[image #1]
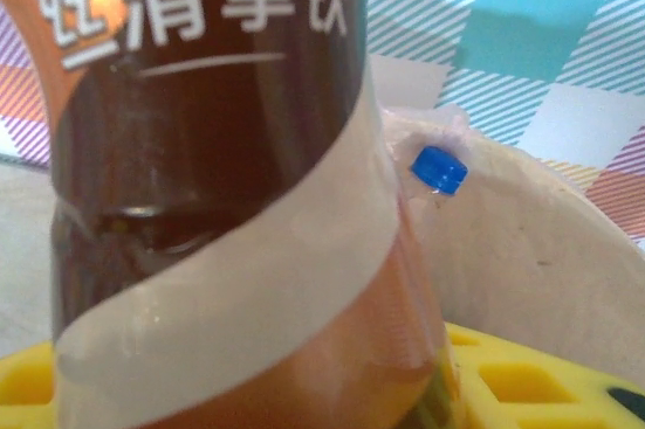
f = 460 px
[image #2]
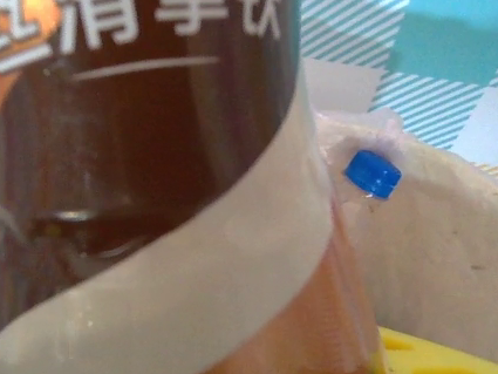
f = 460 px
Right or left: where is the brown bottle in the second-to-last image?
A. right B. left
B

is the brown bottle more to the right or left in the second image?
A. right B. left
B

